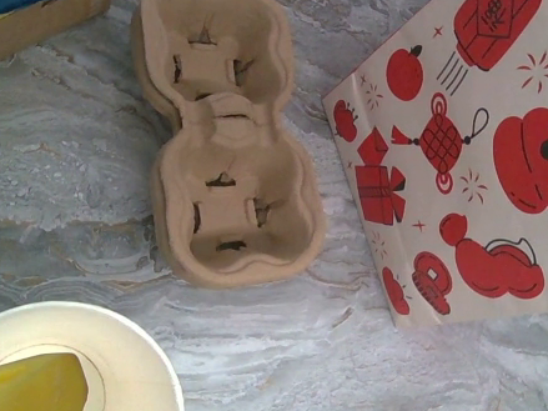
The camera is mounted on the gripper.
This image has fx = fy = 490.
The surface at [360, 24] sits forty-eight centimetres from the camera.
The surface at [99, 381] sits twenty-seven centimetres from the camera.
The surface at [204, 20] sits thirty-six centimetres from the camera.
The surface at [110, 296] sits thirty-two centimetres from the camera.
The surface at [330, 234] sits forty centimetres from the camera.
